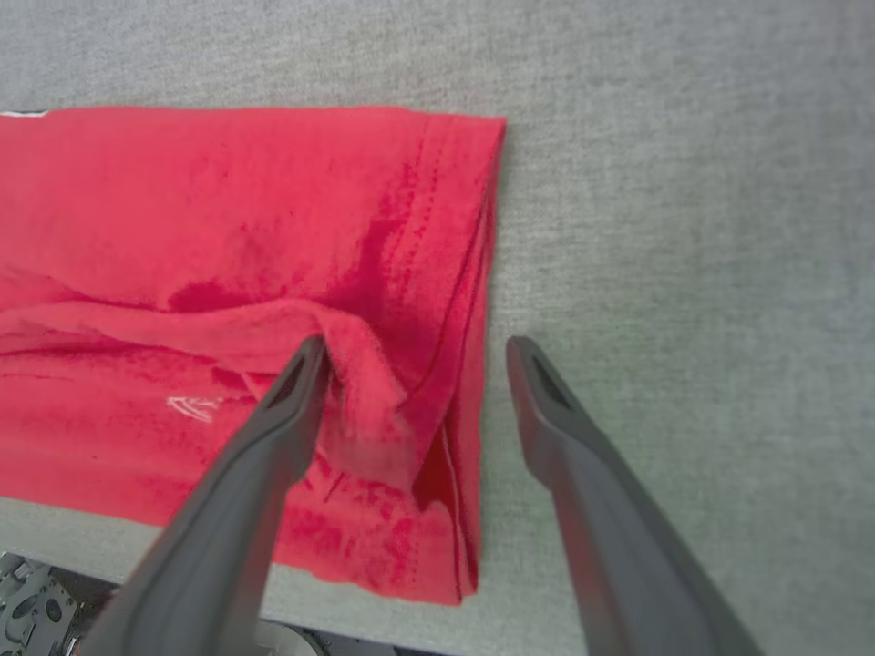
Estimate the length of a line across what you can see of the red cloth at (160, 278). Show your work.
Actual span ≈ 13.6 cm
Opposite edges: (146, 522), (170, 110)
Span in the image = √((170 - 146)² + (522 - 110)²) = 413 px
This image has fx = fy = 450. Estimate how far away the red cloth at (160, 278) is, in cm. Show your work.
Distance from the camera = focal length × actual span / span in the image = 450 × 13.6 / 413 = 14.8 cm
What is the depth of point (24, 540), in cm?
18.7
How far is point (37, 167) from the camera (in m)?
0.144
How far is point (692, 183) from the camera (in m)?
0.101
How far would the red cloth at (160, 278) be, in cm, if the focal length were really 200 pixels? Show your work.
Distance from the camera = focal length × actual span / span in the image = 200 × 13.6 / 413 = 6.6 cm
